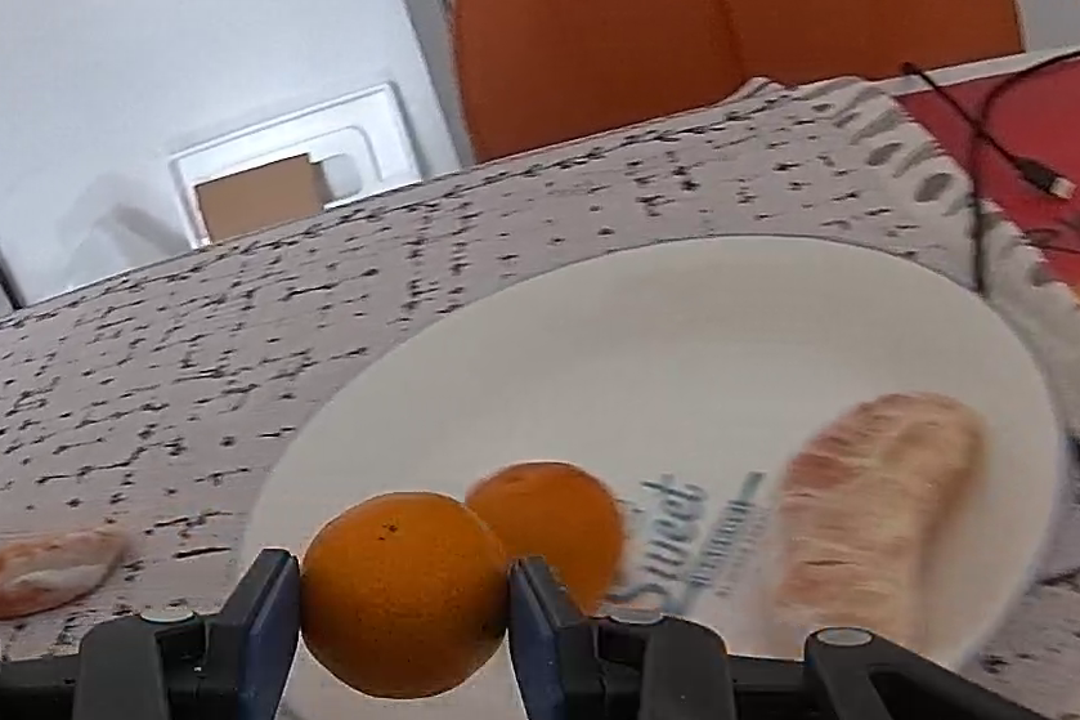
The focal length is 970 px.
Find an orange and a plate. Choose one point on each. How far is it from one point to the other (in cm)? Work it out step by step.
Orange: at (407, 599), depth: about 11.9 cm
Plate: at (679, 372), depth: about 26.7 cm
Difference across the image: about 8.1 cm
Depth difference = 26.7 - 11.9 = 14.8 cm
Total distance = sqrt(difference across the image^2 + depth difference^2) = sqrt(8.1^2 + 14.8^2) = 16.9 cm
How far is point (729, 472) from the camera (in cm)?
23.9
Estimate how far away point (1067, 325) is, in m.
0.227
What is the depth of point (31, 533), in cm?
32.6
